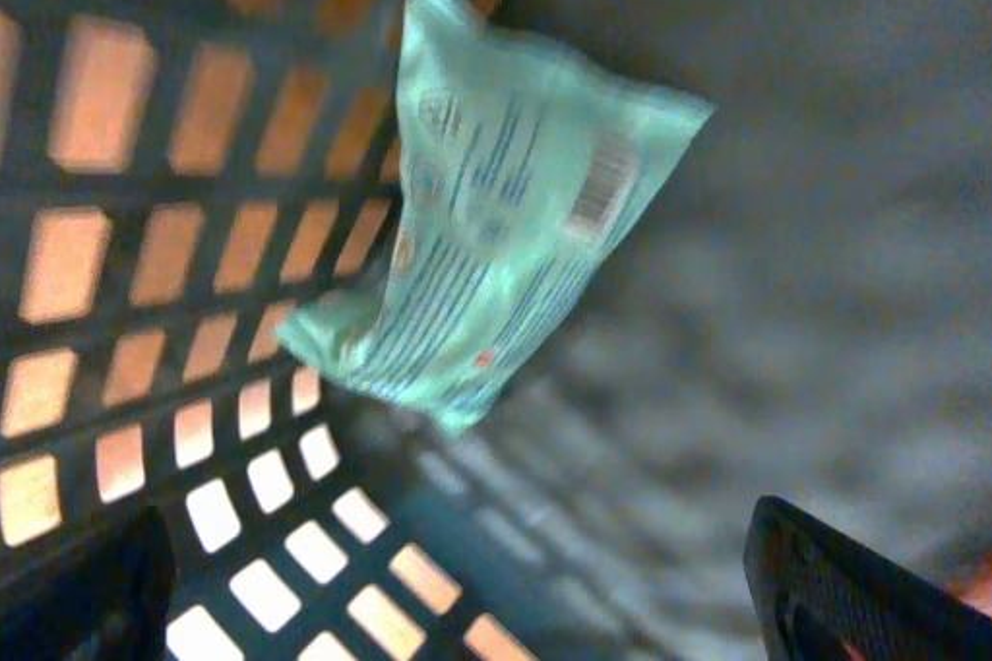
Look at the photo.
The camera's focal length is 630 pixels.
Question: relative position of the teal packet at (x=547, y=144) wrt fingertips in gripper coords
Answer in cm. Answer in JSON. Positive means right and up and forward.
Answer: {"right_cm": 2.1, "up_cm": 4.1, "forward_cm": 8.9}

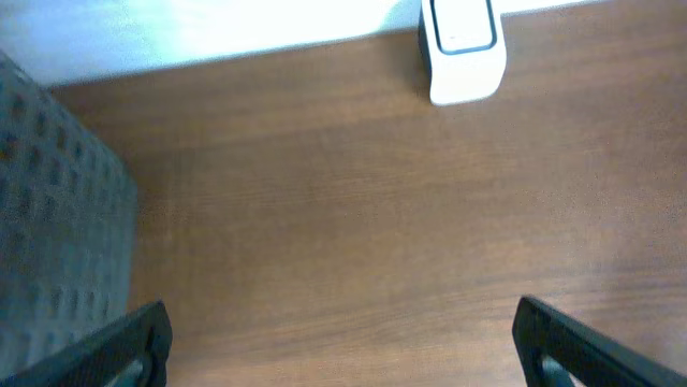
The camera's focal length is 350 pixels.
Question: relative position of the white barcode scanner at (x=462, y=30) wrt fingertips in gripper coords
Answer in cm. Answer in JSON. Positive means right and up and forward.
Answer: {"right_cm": 14.3, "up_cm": 6.6, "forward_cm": 40.0}

